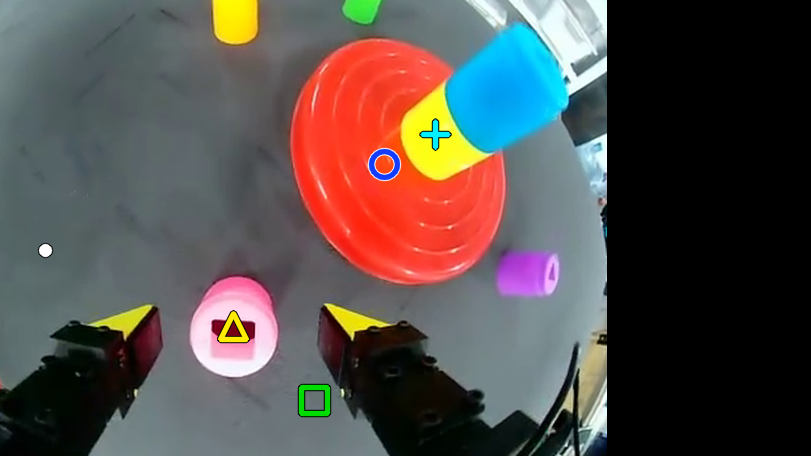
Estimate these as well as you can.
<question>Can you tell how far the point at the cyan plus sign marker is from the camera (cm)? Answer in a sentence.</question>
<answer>Relative to the camera, the point at the cyan plus sign marker sits at a depth of 12.3 centimeters.</answer>
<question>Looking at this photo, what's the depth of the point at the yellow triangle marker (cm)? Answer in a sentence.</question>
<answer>The distance between the camera and the point at the yellow triangle marker comes out to 9.8 centimeters.</answer>
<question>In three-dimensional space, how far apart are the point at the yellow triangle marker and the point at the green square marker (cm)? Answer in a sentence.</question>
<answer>The point at the green square marker lies at a distance from the point at the yellow triangle marker of about 10.0 centimeters.</answer>
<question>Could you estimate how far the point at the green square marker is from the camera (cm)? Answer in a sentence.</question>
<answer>The depth of the point at the green square marker is 15.5 centimeters.</answer>
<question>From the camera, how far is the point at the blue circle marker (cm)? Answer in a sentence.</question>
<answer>From the viewpoint of this photo, the point at the blue circle marker is 14.7 centimeters away.</answer>
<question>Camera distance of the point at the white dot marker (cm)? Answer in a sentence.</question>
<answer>The z-distance from the camera to the point at the white dot marker is 12.5 centimeters.</answer>
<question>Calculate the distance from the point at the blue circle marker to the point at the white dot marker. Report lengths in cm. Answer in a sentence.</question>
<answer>The distance from the point at the blue circle marker to the point at the white dot marker is 22.1 centimeters.</answer>
